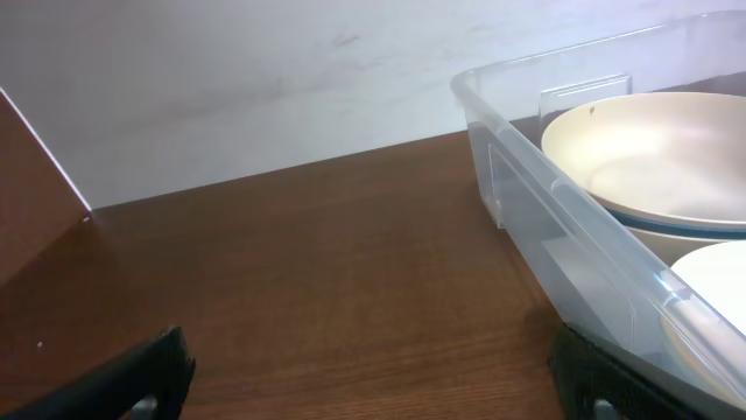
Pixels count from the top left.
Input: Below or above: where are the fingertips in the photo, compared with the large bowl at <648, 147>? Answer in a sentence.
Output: The fingertips appear below the large bowl at <648, 147> in the photo.
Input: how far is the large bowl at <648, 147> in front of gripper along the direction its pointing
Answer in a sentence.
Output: Moving straight along its axis, the tool tip reaches the level of the large bowl at <648, 147> after 29.0 cm.
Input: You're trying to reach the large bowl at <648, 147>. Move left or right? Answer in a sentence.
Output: From the hand's current position, the large bowl at <648, 147> is to the right.
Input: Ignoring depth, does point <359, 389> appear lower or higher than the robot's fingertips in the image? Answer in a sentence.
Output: Point <359, 389> is lower in the image.
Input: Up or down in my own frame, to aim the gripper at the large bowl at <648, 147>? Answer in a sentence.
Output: For pointing at the large bowl at <648, 147>, the required vertical shift in the gripper's own frame is down.
